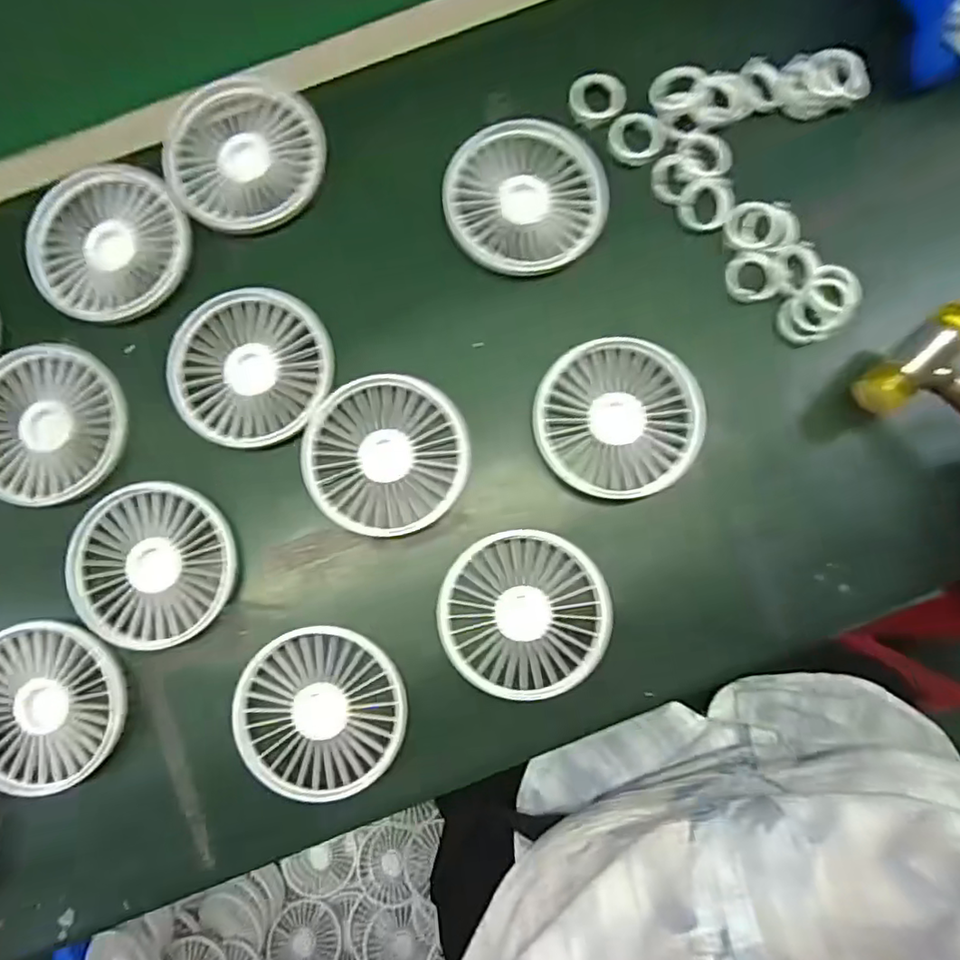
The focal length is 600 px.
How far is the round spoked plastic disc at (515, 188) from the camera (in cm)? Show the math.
Opposite edges: (441, 197), (609, 197)
True size ≈ 9.6 cm
Apparent size = 609 - 441 = 168 px
Depth = focal length × true size / apparent size = 600 × 9.6 / 168 = 34.3 cm
